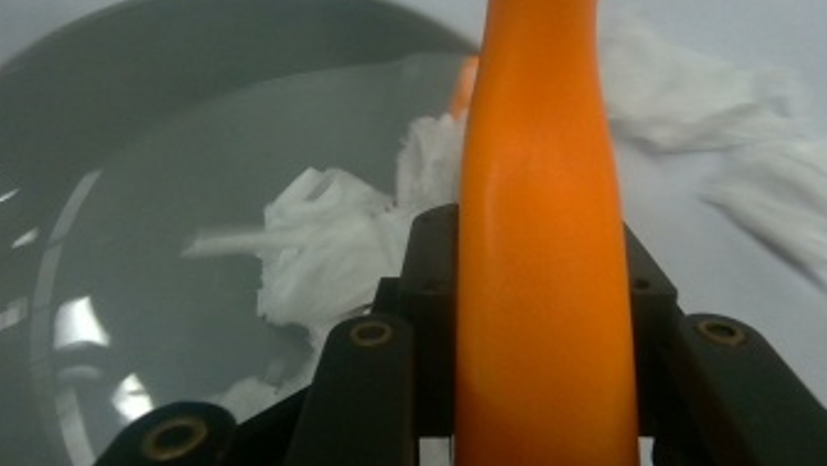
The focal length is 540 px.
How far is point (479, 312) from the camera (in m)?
0.07
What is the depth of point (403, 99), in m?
0.18
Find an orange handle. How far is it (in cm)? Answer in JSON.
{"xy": [548, 457], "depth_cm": 6.6}
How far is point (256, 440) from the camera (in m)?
0.06
